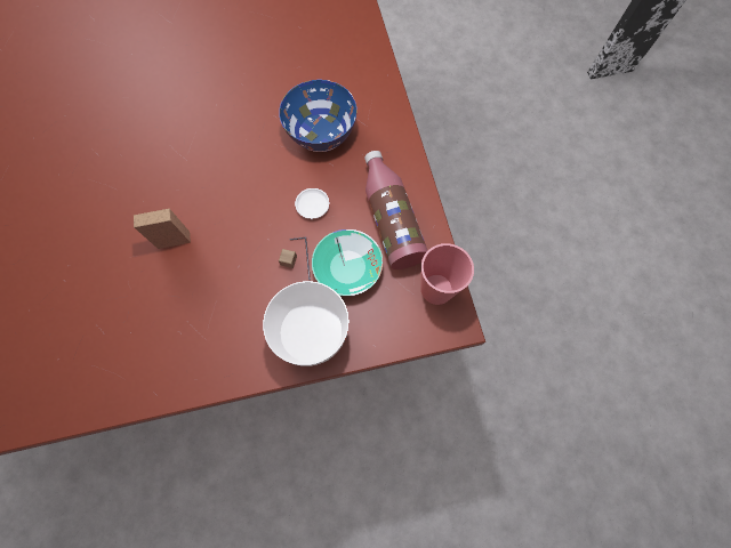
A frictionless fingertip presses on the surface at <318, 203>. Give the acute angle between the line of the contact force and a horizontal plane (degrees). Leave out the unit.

90

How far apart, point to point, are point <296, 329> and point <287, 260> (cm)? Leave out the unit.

11

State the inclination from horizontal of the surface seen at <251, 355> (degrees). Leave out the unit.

0

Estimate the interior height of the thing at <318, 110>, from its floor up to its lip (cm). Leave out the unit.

6

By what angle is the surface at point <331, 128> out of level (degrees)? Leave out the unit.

0

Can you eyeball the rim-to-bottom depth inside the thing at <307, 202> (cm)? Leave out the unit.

1

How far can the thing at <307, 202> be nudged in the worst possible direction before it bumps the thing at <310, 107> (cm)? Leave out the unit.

7

